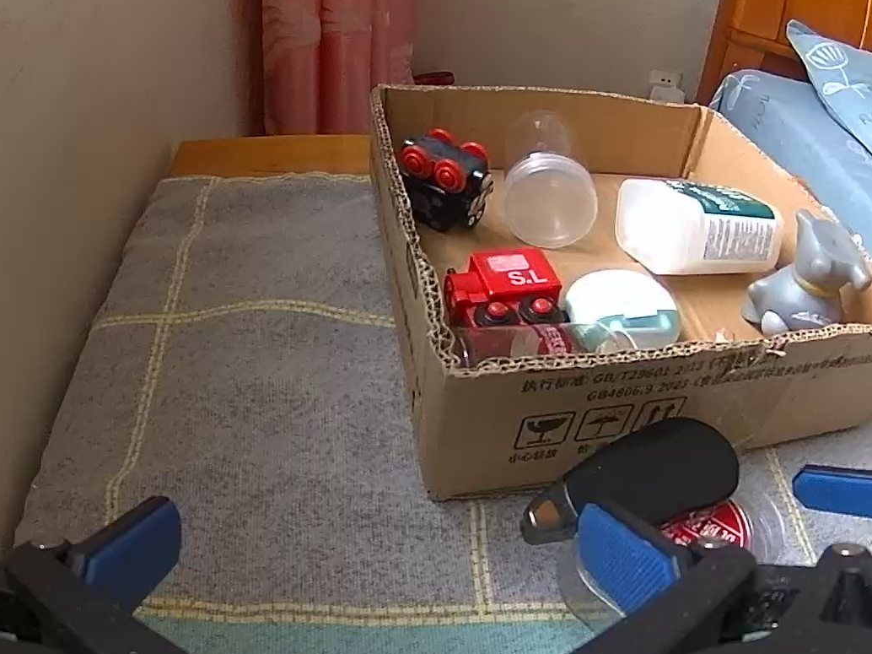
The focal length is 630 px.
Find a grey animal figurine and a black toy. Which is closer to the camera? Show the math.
Grey animal figurine: at (801, 296), depth ≈ 26.2 cm
Black toy: at (445, 178), depth ≈ 31.9 cm
Comparison: 26.2 < 31.9
Answer: grey animal figurine
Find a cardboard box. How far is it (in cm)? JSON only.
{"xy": [497, 426], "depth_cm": 21.3}
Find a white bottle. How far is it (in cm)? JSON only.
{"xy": [684, 228], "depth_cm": 29.8}
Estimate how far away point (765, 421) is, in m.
0.244
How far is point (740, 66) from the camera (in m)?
1.104
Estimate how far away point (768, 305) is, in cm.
28.1
